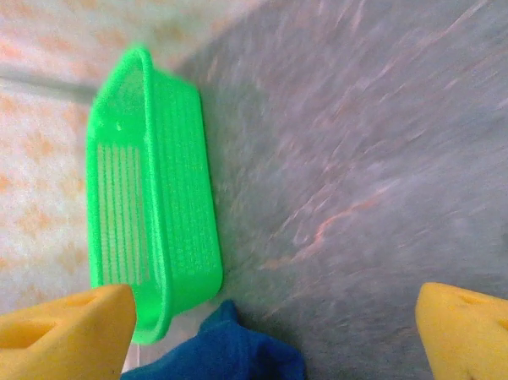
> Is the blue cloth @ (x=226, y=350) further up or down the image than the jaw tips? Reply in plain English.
The blue cloth @ (x=226, y=350) is further down in the image.
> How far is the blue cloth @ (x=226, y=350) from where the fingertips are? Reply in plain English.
I'd put it at 26.9 centimetres.
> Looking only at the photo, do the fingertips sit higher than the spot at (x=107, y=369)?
Yes.
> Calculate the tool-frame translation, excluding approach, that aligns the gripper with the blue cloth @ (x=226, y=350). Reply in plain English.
It's 4.7 centimetres to the left and 22.2 centimetres down in the gripper's frame.
